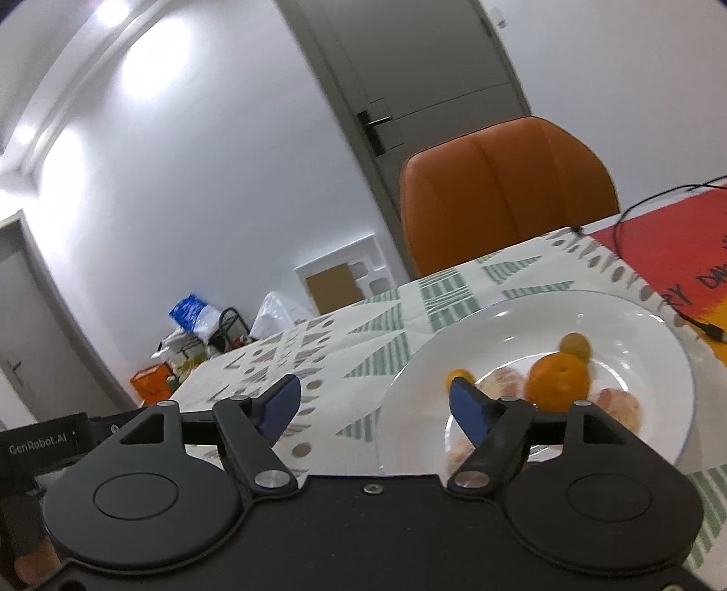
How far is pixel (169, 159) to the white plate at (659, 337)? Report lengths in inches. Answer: 82 inches
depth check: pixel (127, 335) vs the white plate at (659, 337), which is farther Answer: pixel (127, 335)
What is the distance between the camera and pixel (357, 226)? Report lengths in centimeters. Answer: 166 centimeters
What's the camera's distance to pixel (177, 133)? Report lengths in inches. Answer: 58 inches
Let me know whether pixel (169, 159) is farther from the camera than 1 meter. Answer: yes
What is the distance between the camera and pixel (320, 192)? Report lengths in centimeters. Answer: 160 centimeters
